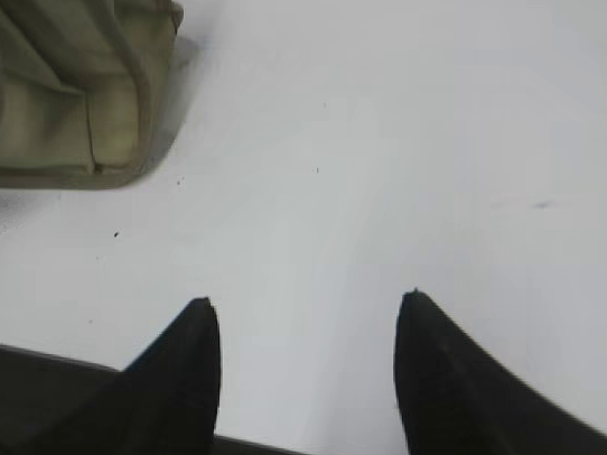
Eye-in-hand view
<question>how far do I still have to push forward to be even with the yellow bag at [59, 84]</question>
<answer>26.0 centimeters.</answer>
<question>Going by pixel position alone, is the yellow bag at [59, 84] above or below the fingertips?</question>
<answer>Above.</answer>
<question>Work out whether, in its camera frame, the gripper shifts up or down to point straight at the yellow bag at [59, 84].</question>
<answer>Up.</answer>
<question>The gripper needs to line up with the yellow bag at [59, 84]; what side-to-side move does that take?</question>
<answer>Left: 15.2 centimeters.</answer>
